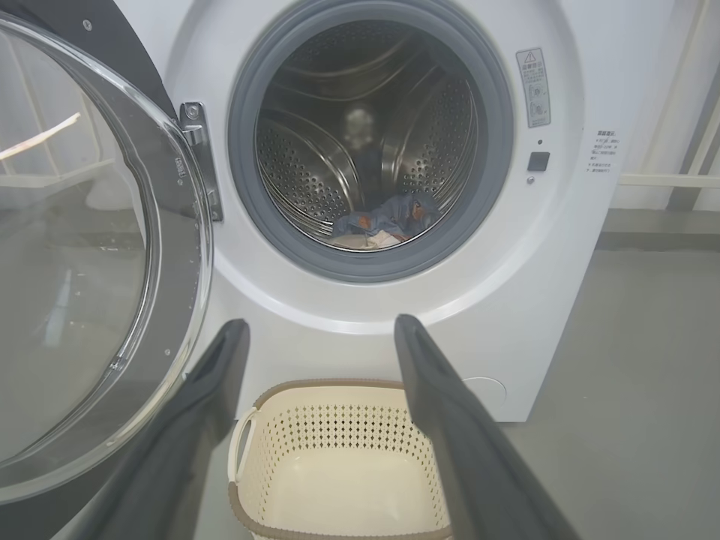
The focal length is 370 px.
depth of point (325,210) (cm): 71
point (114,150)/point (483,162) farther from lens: point (483,162)
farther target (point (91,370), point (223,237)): point (223,237)
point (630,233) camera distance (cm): 122
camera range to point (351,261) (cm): 50
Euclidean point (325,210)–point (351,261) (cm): 24
